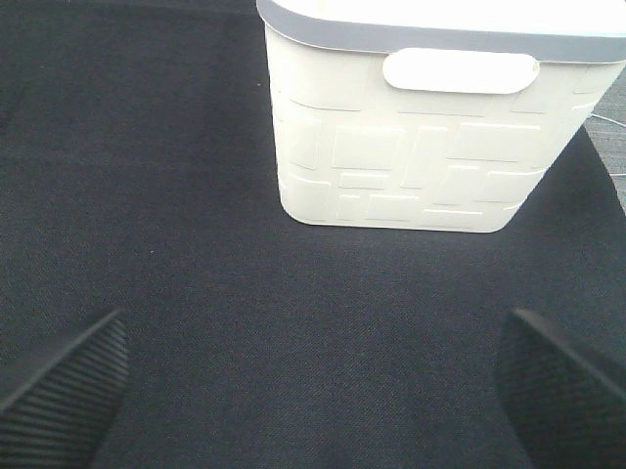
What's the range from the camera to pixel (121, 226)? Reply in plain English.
I'd estimate 406 millimetres.

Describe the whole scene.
A cream-white plastic bin with a grey rim, a handle and a brick-like pattern on its side stands at the top of the view, partly cut off. The dark surface around it is mostly empty. Two blurry dark gripper fingers reach in from the bottom left and bottom right corners.

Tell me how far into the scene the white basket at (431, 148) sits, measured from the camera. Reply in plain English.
Around 339 millimetres.

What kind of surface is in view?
A dark, fabric-like surface

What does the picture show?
A cream-white plastic bin with a grey rim sits on a dark, cloth-like surface, with blurry gripper fingers at the lower edges.

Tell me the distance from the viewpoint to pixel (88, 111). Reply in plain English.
Estimated at 489 millimetres.

